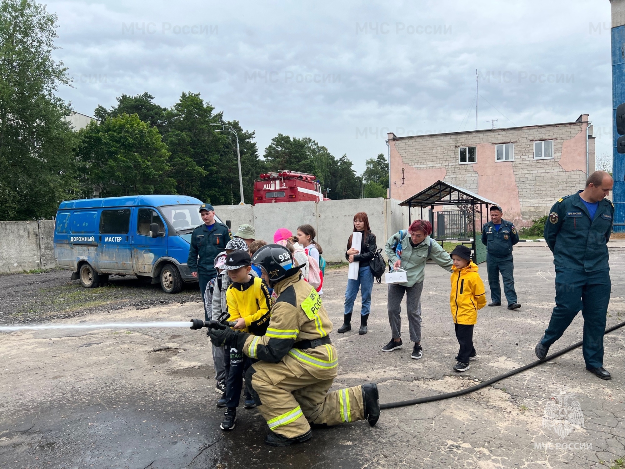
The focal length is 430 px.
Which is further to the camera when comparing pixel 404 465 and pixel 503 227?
pixel 503 227

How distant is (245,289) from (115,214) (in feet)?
29.1

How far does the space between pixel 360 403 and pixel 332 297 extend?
19.6 feet

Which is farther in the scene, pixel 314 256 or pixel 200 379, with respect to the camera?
pixel 314 256

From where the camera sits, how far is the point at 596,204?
4426 mm

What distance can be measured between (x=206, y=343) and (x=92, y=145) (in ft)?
128

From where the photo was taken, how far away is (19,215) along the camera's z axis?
24.9 meters

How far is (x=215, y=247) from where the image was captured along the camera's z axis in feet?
20.0

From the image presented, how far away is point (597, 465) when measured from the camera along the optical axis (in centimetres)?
279

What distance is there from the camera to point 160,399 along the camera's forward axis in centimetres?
410

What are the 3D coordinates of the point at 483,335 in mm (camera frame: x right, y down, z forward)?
(2332, 1367, 5906)

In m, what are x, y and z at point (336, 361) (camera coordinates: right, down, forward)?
(0.18, 0.95, 3.27)

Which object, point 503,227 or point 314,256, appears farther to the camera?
point 503,227

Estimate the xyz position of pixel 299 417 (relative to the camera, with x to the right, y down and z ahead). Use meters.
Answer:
(-0.10, 1.33, 3.16)

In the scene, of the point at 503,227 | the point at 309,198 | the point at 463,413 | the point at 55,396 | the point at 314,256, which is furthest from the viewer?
the point at 309,198

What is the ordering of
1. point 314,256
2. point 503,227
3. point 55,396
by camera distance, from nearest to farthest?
point 55,396 < point 314,256 < point 503,227

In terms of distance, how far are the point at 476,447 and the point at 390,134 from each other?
31.5 metres

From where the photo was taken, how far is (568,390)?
3.97 meters

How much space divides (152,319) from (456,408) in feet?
18.8

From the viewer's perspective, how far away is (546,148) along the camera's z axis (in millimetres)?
29984

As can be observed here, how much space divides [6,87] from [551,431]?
93.8 ft

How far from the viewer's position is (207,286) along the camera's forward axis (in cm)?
482

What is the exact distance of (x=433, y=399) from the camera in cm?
380
